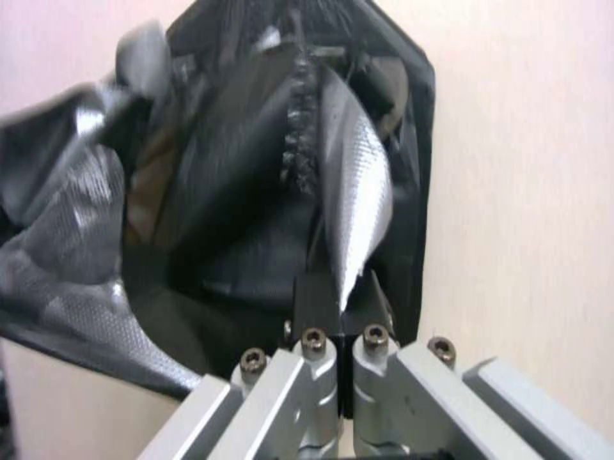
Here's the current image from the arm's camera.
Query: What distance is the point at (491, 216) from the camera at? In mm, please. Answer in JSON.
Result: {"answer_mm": 330}
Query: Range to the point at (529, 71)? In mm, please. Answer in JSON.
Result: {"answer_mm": 295}
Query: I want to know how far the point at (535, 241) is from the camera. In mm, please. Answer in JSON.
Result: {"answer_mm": 325}
